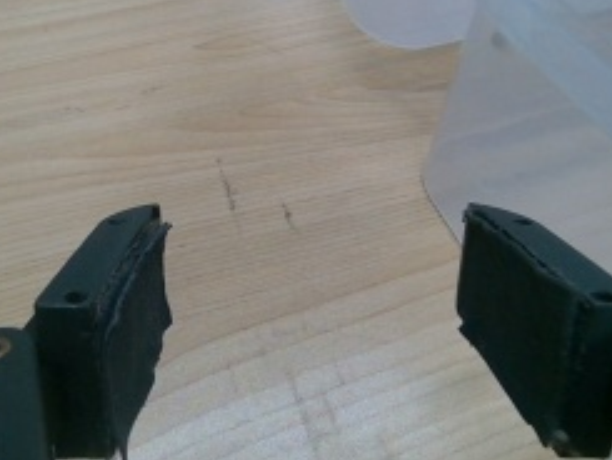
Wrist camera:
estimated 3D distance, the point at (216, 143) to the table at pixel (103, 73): 77mm
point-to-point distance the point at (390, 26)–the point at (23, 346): 233mm
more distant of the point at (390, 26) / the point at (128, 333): The point at (390, 26)
